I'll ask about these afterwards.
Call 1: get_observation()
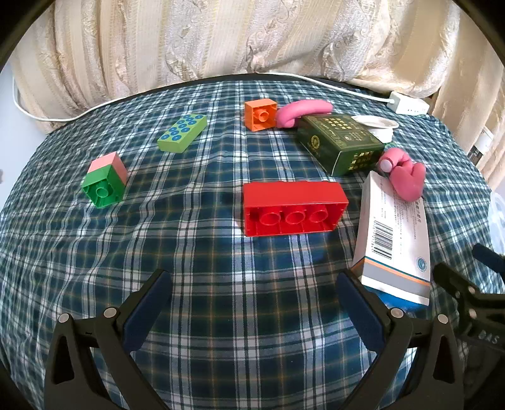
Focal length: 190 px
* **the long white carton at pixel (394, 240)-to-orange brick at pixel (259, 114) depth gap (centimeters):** 8.6
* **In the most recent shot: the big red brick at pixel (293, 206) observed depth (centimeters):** 10.8
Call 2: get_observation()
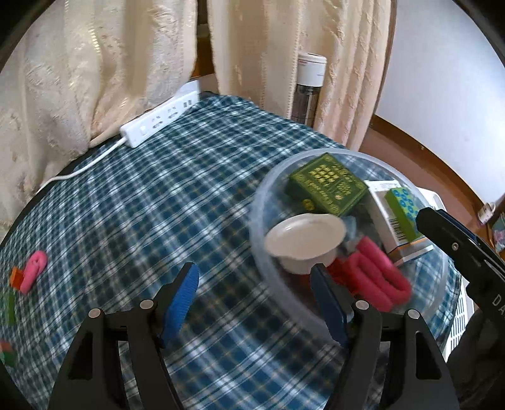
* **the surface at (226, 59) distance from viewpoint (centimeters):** 37.7
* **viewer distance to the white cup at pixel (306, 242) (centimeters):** 14.8
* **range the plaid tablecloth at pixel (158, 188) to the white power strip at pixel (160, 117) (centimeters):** 18.3
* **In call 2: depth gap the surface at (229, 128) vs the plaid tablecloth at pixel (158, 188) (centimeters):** 8.3
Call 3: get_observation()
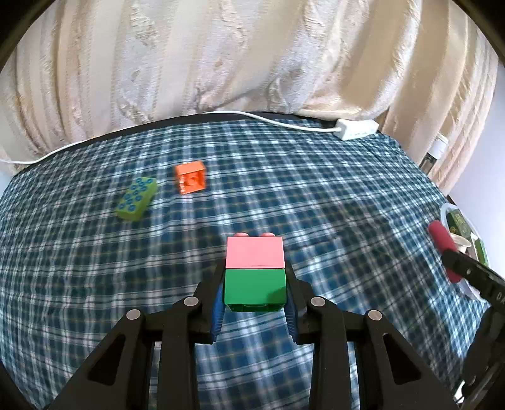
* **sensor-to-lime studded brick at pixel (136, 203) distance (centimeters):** 19.1
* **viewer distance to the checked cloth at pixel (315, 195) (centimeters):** 24.9
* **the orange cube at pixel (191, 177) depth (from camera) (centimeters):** 21.5
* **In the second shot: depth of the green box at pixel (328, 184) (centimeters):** 18.0
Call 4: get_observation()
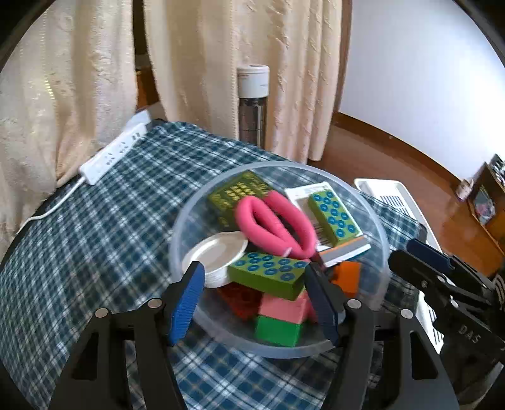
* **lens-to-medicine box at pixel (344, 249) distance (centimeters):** 17.3
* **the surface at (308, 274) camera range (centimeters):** 10.7
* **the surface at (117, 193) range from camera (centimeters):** 27.0
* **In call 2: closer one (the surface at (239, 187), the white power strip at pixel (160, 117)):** surface at (239, 187)
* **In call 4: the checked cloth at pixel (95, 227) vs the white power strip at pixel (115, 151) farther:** white power strip
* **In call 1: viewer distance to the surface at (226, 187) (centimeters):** 15.2
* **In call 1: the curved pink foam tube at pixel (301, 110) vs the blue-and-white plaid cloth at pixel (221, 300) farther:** curved pink foam tube
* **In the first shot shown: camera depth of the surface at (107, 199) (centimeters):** 14.1
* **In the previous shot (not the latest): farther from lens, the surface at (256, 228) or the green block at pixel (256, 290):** surface at (256, 228)
